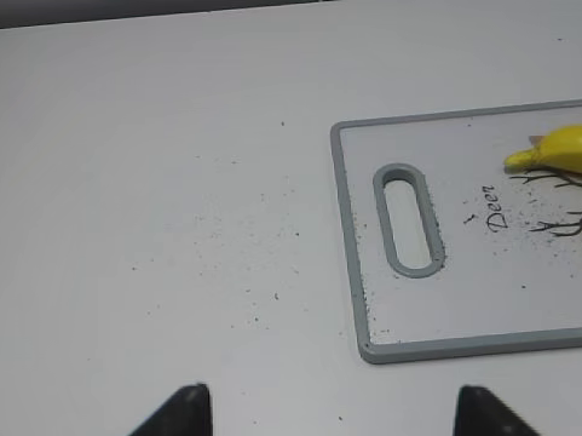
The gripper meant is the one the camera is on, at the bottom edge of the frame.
(1) By how much should the gripper move forward to bring its tips level with the cutting board @ <529, 260>?
1: 19.1 centimeters
2: 28.0 centimeters
3: 13.0 centimeters
Solution: 2
(2) How far to the left or right of where the gripper is pointing is the cutting board @ <529, 260>?
1: 13.6 centimeters left
2: 13.6 centimeters right
Solution: 2
